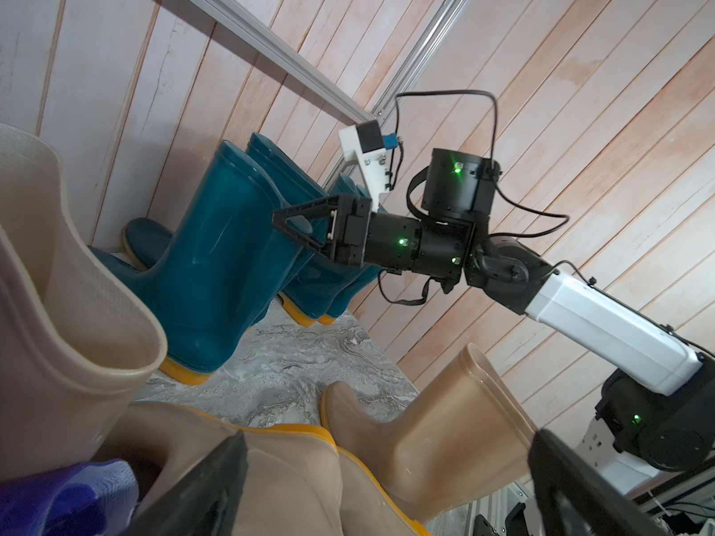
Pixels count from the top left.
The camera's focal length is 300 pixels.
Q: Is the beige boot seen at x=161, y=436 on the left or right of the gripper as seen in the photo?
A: left
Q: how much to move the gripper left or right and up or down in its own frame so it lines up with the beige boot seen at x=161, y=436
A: left: 17.0 cm and down: 11.6 cm
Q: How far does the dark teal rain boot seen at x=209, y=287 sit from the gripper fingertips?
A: approximately 32.1 cm
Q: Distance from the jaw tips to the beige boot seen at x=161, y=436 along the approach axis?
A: approximately 8.7 cm
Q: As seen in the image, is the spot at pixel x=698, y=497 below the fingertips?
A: yes
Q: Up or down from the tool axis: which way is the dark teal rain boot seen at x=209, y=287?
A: down
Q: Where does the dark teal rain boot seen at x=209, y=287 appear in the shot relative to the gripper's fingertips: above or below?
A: above
